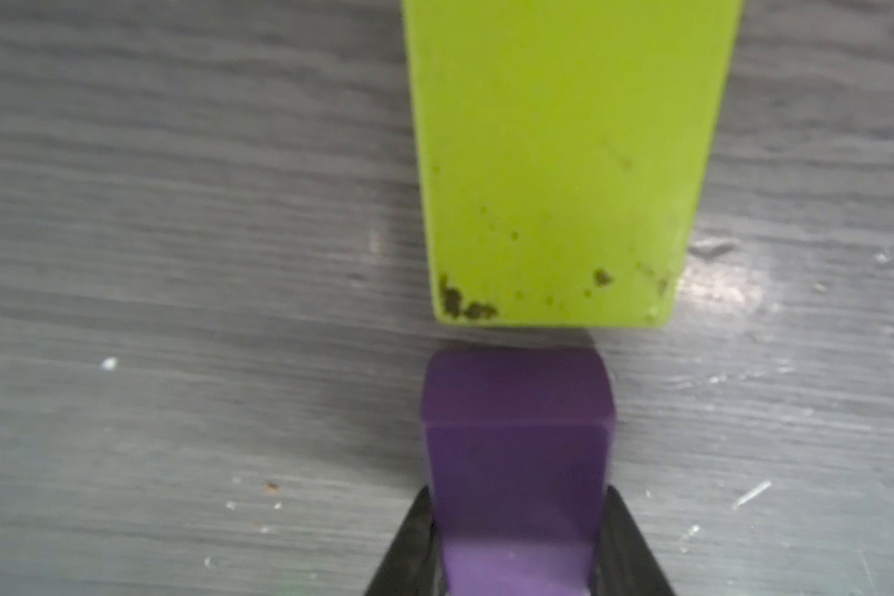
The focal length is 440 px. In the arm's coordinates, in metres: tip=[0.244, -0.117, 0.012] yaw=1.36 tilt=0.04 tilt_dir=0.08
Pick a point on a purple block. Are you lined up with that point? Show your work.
Purple block: at (527, 536)
Going straight down, the gripper lands at: (511, 514)
Offset right in the picture: about 0.002 m
Offset up in the picture: about 0.013 m, ignoring height (the point only appears below the landing spot because of the viewpoint)
Picture right, in the arm's axes = (cos(yaw), sin(yaw)) = (cos(1.36), sin(1.36)) = (0.209, 0.978)
Picture up, in the arm's axes = (-sin(yaw), cos(yaw)) = (-0.978, 0.209)
Move = offset right * picture right + offset up * picture up = 0.002 * (0.209, 0.978) + 0.013 * (-0.978, 0.209) = (-0.012, 0.005) m
Goal = tip + move = (0.244, -0.117) + (-0.012, 0.005) = (0.232, -0.112) m
Distance to move = sqrt((-0.012)^2 + 0.005^2) = 0.013 m
Lined up (within 0.02 m)? 0.013 < 0.02, so yes
